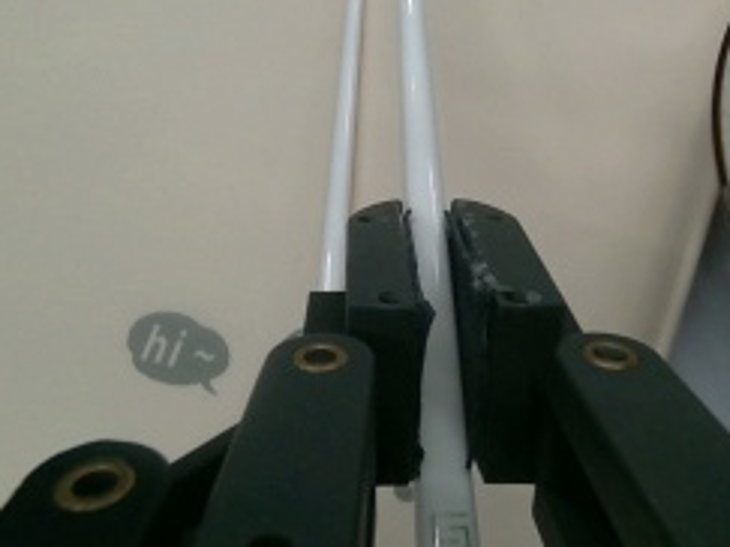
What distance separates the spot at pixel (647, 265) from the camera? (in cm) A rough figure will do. 15
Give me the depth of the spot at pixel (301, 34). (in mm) 214
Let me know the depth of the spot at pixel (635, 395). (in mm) 69
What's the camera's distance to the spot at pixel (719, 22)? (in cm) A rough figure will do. 17
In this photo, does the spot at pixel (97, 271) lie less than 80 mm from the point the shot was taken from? no
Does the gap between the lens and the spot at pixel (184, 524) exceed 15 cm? no
